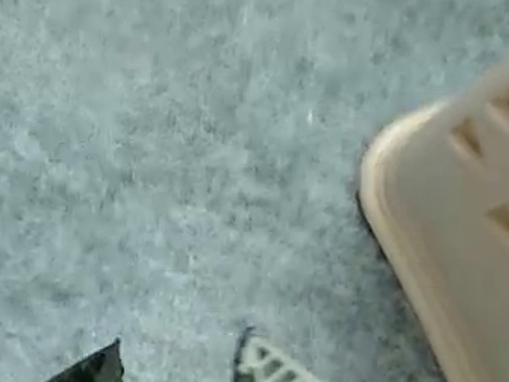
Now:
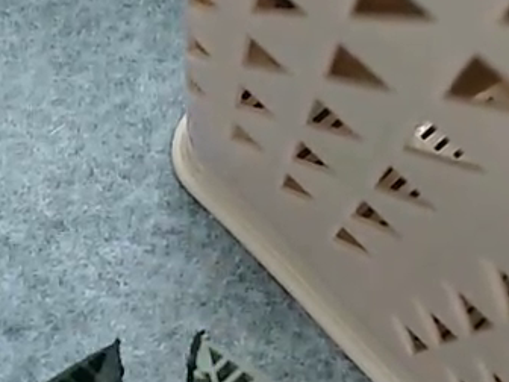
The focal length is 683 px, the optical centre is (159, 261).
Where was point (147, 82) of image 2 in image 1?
[248, 16]
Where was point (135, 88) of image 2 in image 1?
[233, 22]
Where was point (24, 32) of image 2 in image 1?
out of view
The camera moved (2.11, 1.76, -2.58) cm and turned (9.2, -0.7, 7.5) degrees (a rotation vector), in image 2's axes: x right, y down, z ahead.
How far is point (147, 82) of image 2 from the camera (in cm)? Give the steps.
Match in image 1: (248, 16)
Lens distortion: small
Without the rotation = (248, 16) rotated by (-9.2, 0.7, -7.5) degrees = (228, 124)
Disparity in x = 228 - 147 = 81 px
Pixels from centre = 228 - 159 = 69 px
Depth = (focal length * move right - pixels from centre * move ahead) / disparity = (683 * 2.11 - 69 * (-2.58)) / 81 = (1441.13 - (-178.02)) / 81 = 1619.15 / 81 = 20.0 cm
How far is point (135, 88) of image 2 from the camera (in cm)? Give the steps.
Match in image 1: (233, 22)
Lens distortion: small
Without the rotation = (233, 22) rotated by (-9.2, 0.7, -7.5) degrees = (215, 131)
Disparity in x = 215 - 135 = 80 px
Pixels from centre = 215 - 159 = 56 px
Depth = (focal length * move right - pixels from centre * move ahead) / disparity = (683 * 2.11 - 56 * (-2.58)) / 80 = (1441.13 - (-144.48)) / 80 = 1585.61 / 80 = 19.8 cm
